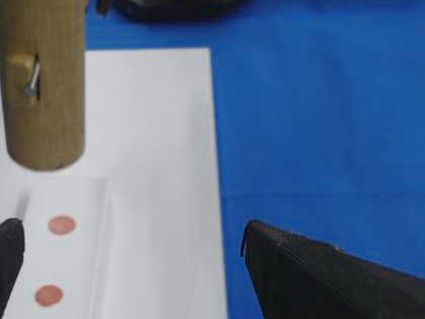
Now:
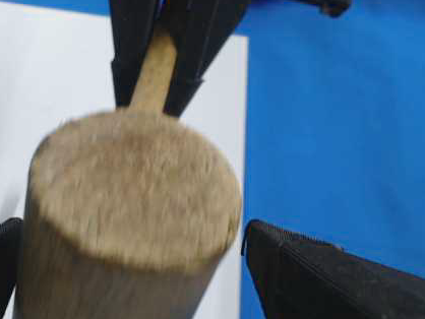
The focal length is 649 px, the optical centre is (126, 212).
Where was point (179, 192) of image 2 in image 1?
moved
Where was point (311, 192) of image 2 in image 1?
[276, 161]
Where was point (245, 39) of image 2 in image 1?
[207, 49]
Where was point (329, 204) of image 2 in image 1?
[293, 168]
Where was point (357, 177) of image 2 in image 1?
[314, 144]
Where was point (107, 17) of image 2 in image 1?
[86, 51]
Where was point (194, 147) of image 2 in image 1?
moved
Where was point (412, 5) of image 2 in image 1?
[350, 1]
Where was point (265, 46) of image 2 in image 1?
[225, 53]
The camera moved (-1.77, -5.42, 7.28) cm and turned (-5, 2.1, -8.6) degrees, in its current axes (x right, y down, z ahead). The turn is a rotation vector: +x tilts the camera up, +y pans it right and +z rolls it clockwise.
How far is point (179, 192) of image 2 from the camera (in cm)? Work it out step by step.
In image 1: it moved, so can't triangulate
Estimated depth ~ 11.3 cm
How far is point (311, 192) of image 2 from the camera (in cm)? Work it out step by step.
In image 1: (276, 161)
Lens distortion: small
Without the rotation = (276, 161) rotated by (5, -2.1, 8.6) degrees = (263, 126)
Shift in y = 126 - 192 = -66 px
Pixels from centre = 126 - 212 = -86 px
Depth = (focal length * move down - pixels from centre * move ahead) / shift = (649 * (-5.42) - (-86) * 7.28) / (-66) = (-3517.58 - (-626.08)) / (-66) = -2891.5 / (-66) = 43.8 cm
